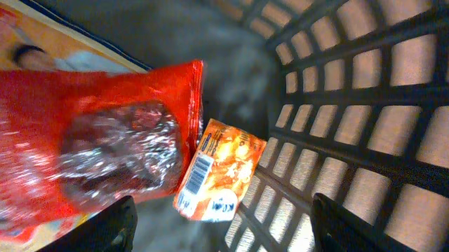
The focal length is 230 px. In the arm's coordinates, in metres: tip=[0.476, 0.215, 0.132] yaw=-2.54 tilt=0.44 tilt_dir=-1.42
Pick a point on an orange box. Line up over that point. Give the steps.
Orange box: at (225, 160)
Where the gripper would land: (204, 168)
Offset right in the image ≈ 0.015 m
Offset up in the image ≈ 0.006 m
Image right, in the arm's axes = (cos(yaw), sin(yaw)) = (cos(-2.54), sin(-2.54)) = (-0.824, -0.566)
Image up, in the arm's axes = (-sin(yaw), cos(yaw)) = (0.566, -0.824)
Move = offset right × image right + offset up × image up = 0.015 × (-0.824, -0.566) + 0.006 × (0.566, -0.824) = (-0.009, -0.013) m
New position = tip + move = (0.476, 0.215) + (-0.009, -0.013) = (0.467, 0.202) m
Distance to move = √((-0.009)² + (-0.013)²) = 0.016 m
Lined up already (within 0.02 m)? 0.016 < 0.02, so yes
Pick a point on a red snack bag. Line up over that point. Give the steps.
Red snack bag: at (100, 130)
Where the gripper would land: (204, 168)
Offset right in the image ≈ -0.066 m
Offset up in the image ≈ 0.028 m
Image right, in the arm's axes = (cos(yaw), sin(yaw)) = (cos(-2.54), sin(-2.54)) = (-0.824, -0.566)
Image up, in the arm's axes = (-sin(yaw), cos(yaw)) = (0.566, -0.824)
Move = offset right × image right + offset up × image up = -0.066 × (-0.824, -0.566) + 0.028 × (0.566, -0.824) = (0.070, 0.014) m
New position = tip + move = (0.476, 0.215) + (0.070, 0.014) = (0.546, 0.229) m
Distance to move = √(0.070² + 0.014²) = 0.071 m
Lined up already (within 0.02 m)? 0.071 ≥ 0.02, so no
